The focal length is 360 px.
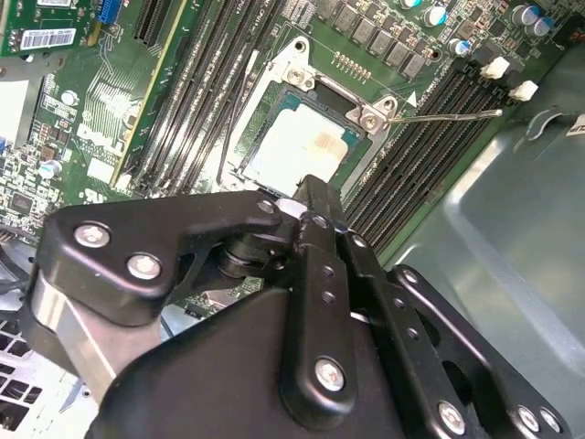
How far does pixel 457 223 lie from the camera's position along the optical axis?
0.208 m

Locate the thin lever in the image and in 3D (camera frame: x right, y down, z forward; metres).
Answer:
(447, 116), at (0.086, -0.055, 0.197)

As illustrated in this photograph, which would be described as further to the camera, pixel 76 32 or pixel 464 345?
pixel 76 32

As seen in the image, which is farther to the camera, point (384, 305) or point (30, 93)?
point (30, 93)

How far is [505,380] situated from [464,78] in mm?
156

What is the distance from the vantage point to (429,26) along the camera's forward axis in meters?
0.179

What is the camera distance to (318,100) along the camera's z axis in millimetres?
194

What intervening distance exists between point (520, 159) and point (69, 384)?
12.30 inches

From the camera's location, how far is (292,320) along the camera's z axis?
0.245 feet

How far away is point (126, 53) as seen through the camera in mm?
184

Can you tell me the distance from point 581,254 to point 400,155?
10.0 cm

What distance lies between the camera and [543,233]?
15.6 cm

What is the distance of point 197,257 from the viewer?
9.8 centimetres

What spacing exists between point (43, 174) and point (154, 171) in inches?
2.44

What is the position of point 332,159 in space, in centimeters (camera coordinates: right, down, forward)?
(2.3, -3.3, 20.3)

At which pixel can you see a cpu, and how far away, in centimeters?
(305, 146), 20.0 centimeters

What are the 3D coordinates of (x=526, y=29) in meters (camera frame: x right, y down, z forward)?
(0.118, -0.094, 0.179)

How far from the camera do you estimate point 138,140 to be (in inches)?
7.26

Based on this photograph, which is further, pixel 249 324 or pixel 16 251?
pixel 16 251
